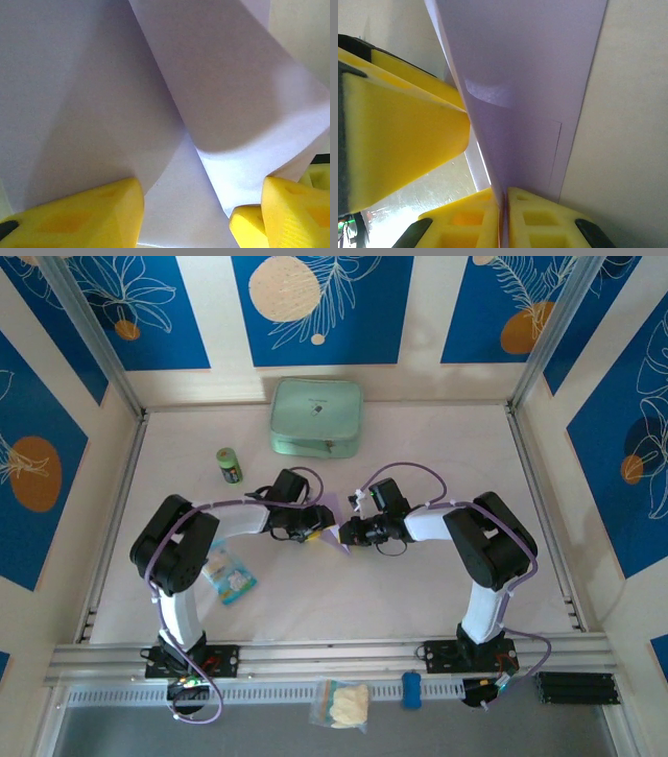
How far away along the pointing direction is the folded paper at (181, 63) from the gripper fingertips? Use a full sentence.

In the gripper's forward direction, the gap from the tips to the folded paper at (181, 63) measures 0.007m.

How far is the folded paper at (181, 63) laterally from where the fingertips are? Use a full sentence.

Laterally, the folded paper at (181, 63) lies away from the gripper tips by 0.006m left.

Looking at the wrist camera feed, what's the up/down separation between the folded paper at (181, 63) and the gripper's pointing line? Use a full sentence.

The TCP, moving up or down in the tool frame to center on the folded paper at (181, 63), needs to go 0.044m up.

